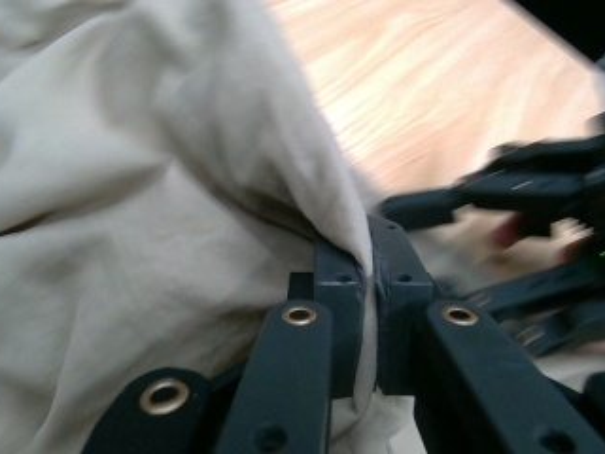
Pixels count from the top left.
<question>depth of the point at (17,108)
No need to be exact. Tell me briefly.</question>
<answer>Around 184 millimeters.</answer>
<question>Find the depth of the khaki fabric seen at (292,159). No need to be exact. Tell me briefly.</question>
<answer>Looks like 113 millimeters.</answer>
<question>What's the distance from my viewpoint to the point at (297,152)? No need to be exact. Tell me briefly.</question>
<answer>Maybe 113 millimeters.</answer>
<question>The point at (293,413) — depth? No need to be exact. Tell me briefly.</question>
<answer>Its depth is about 51 millimeters.</answer>
